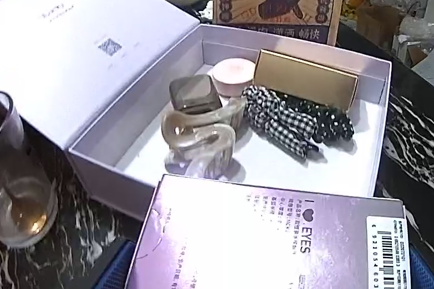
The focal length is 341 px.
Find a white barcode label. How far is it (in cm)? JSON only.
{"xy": [389, 270], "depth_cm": 9.7}
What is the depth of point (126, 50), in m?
0.303
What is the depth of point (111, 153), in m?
0.281
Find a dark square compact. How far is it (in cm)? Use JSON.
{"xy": [194, 95], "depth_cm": 30.8}
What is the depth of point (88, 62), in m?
0.276
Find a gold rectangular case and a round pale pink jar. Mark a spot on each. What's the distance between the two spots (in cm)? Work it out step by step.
Gold rectangular case: pixel (305, 79), depth: about 32.1 cm
Round pale pink jar: pixel (233, 77), depth: about 35.2 cm
Gap across the image: about 7.3 cm
Depth gap = 35.2 - 32.1 = 3.1 cm
Total distance = sqrt(gap across the image^2 + depth gap^2) = sqrt(7.3^2 + 3.1^2) = 7.9 cm
